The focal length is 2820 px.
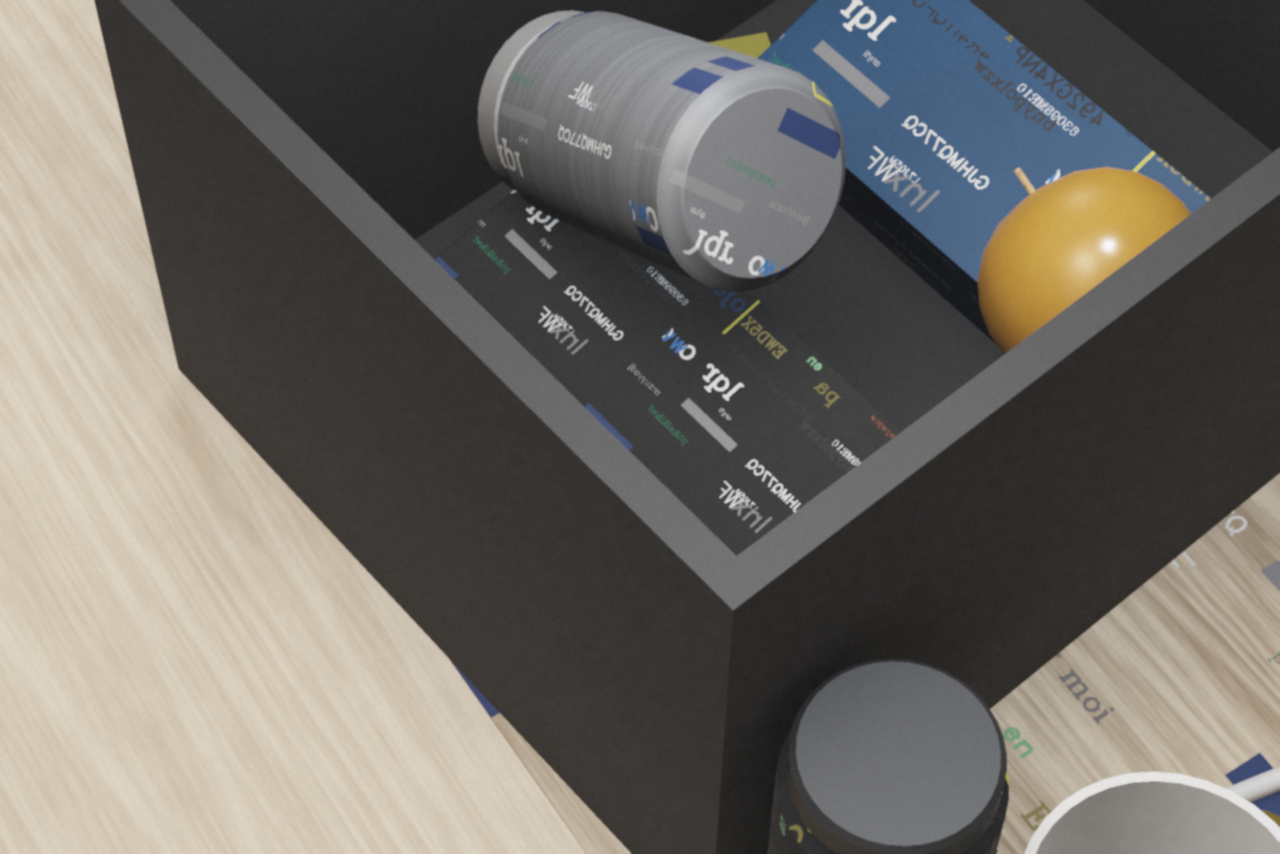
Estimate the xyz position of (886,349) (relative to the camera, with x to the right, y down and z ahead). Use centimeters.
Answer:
(9.3, -2.9, 106.2)

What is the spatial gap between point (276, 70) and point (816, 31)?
21.0 cm

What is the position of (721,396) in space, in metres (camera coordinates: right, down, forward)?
(0.027, -0.010, 0.950)

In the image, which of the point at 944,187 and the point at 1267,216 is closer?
the point at 1267,216

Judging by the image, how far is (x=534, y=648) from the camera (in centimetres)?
90.7

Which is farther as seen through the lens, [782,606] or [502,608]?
[502,608]

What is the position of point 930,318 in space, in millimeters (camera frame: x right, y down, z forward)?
(110, -41, 1070)

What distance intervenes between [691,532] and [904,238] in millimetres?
307

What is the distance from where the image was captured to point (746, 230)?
34.62 inches

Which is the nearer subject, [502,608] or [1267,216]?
[1267,216]

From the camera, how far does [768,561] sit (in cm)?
76.0

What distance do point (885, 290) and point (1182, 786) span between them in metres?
0.285

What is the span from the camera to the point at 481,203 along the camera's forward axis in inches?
43.25

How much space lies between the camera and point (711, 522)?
36.70 inches

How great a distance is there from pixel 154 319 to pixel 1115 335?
1.353ft

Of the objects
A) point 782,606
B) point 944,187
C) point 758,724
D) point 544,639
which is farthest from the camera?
point 944,187

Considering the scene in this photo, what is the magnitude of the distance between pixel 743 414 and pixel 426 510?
11.3 centimetres

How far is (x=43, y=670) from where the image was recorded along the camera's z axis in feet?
3.245

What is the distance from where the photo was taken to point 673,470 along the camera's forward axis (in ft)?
3.091

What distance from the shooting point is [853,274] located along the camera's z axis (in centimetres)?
108.1

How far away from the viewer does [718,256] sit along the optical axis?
876 millimetres

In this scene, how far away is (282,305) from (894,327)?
263 millimetres

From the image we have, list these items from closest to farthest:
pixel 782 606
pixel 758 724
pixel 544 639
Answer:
pixel 782 606
pixel 758 724
pixel 544 639
